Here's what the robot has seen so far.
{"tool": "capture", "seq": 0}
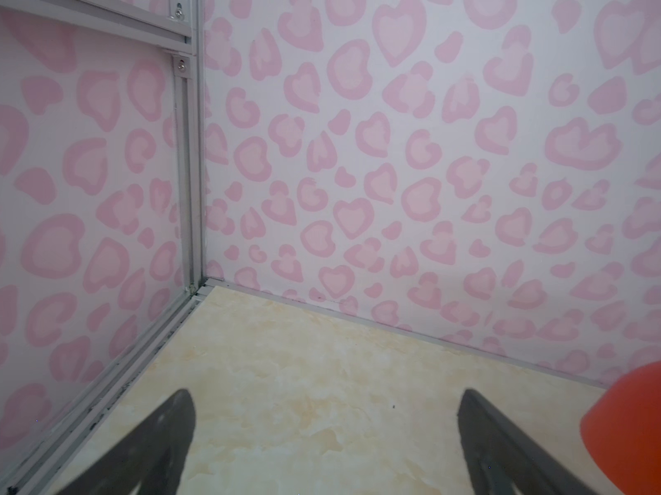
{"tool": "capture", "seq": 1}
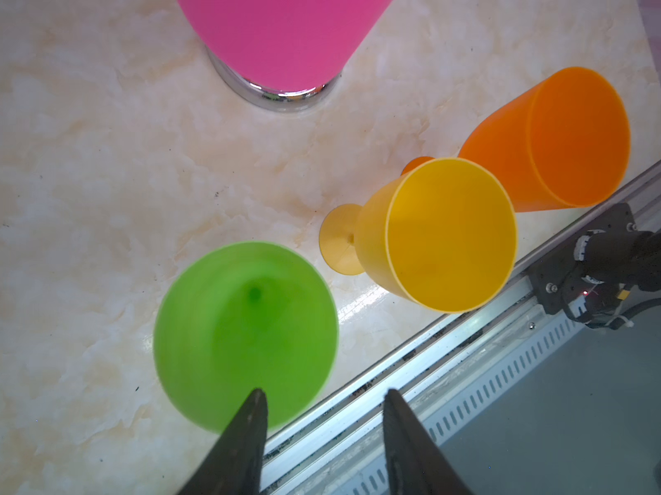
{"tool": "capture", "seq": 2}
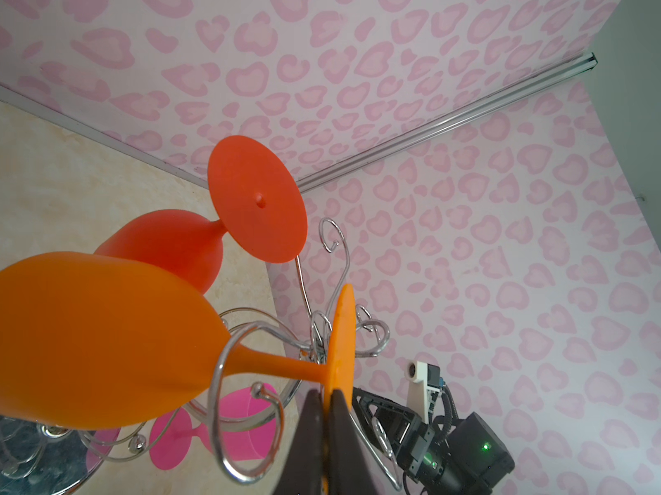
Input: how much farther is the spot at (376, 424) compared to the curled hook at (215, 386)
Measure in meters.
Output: The spot at (376, 424) sits 0.309 metres further back.
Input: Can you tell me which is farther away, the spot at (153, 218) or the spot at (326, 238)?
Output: It would be the spot at (326, 238).
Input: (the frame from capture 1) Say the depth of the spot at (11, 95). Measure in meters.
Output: It's about 0.230 metres away.
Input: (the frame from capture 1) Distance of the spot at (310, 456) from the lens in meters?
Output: That's 0.306 metres.
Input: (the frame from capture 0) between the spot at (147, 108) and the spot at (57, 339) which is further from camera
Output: The spot at (147, 108), by depth.
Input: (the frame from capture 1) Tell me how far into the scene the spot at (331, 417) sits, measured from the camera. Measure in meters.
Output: The camera is 0.310 metres from the spot at (331, 417).
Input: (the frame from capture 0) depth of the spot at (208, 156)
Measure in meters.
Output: About 0.492 metres from the camera.
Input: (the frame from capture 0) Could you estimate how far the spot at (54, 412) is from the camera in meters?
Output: Somewhere near 0.344 metres.
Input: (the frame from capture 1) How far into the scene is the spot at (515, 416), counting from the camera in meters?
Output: Maybe 0.377 metres.
